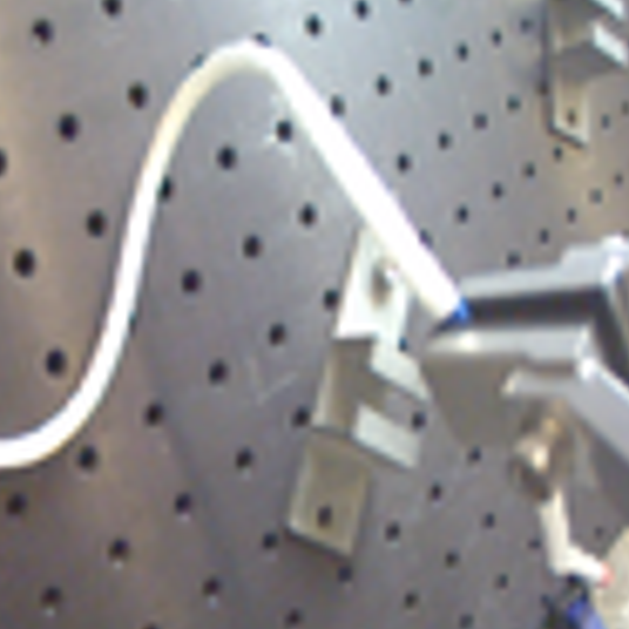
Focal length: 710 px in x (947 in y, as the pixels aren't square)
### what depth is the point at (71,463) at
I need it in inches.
Approx. 8.2 inches

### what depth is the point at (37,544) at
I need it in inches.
Approx. 7.9 inches

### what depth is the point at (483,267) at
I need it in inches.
Approx. 12.0 inches

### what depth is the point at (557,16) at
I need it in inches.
Approx. 13.3 inches

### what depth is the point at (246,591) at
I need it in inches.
Approx. 9.4 inches

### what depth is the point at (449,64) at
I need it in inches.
Approx. 11.7 inches

